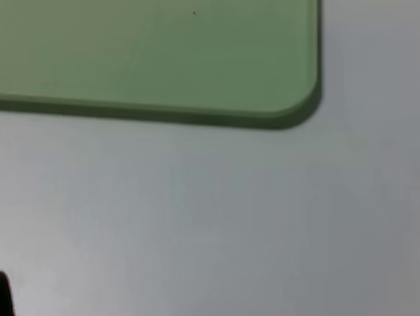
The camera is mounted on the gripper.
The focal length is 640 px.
> What is the distance between the camera and the surface at (393, 105) in inches? Tell me briefly.
Around 16.6 in.
> What is the true 3D distance from the surface at (94, 177) to the surface at (242, 37) in inches? Tell me briefly.
Just about 5.5 in.
> What depth would a depth sensor at the camera report for the surface at (242, 37) in inches? Tell me briefly.
The depth is 17.5 in.
